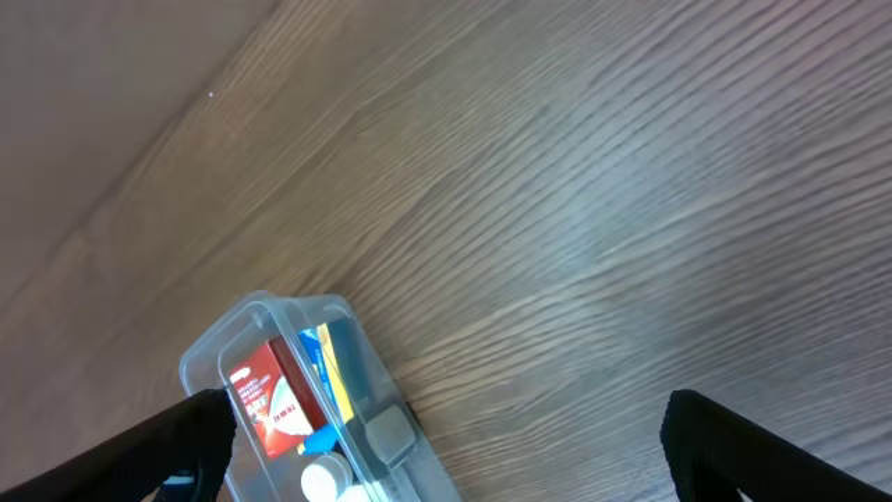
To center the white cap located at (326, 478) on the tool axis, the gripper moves 7.9 centimetres left and 19.8 centimetres down.
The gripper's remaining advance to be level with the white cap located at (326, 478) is 14.1 centimetres.
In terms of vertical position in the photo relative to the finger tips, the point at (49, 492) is further down.
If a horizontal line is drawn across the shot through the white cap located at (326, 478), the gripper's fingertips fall above it.
